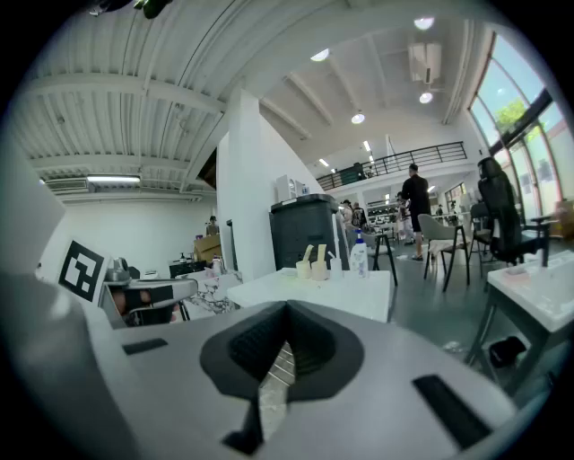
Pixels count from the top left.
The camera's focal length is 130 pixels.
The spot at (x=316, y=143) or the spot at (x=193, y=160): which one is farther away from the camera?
The spot at (x=316, y=143)

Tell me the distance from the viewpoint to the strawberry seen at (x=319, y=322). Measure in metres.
Not in frame

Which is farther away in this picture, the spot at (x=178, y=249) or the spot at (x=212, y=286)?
The spot at (x=178, y=249)

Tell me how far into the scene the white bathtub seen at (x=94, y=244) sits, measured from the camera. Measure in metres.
White bathtub not visible

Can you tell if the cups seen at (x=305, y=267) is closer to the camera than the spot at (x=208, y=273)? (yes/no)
Yes

